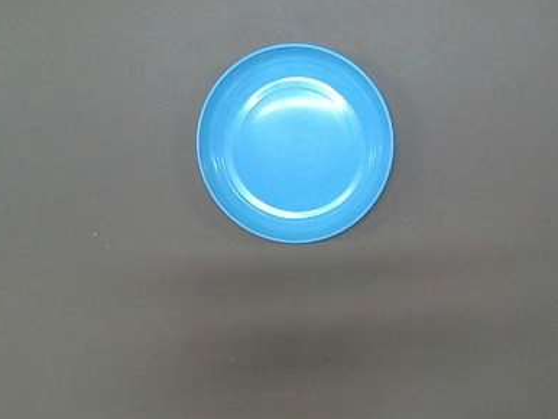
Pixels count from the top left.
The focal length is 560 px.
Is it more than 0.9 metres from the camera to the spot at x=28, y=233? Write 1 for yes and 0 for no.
0
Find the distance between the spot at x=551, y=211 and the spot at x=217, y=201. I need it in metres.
It's about 0.350 metres.
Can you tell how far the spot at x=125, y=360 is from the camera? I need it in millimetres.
The spot at x=125, y=360 sits about 631 millimetres away.
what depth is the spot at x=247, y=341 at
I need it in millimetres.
617 millimetres from the camera.
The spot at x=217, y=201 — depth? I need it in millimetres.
Roughly 578 millimetres.
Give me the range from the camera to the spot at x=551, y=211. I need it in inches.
Maybe 22.6 inches.
